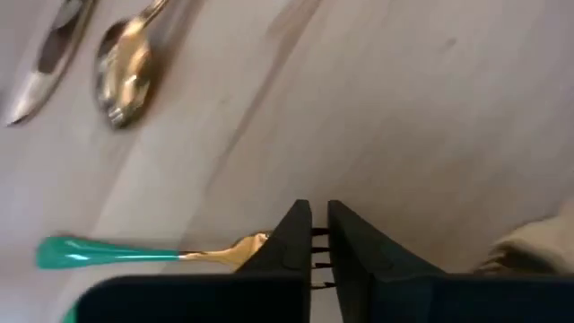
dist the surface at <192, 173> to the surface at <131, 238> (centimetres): 5.0
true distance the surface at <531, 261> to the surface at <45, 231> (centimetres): 22.9
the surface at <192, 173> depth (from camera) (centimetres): 13.3
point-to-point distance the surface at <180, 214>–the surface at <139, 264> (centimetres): 3.5
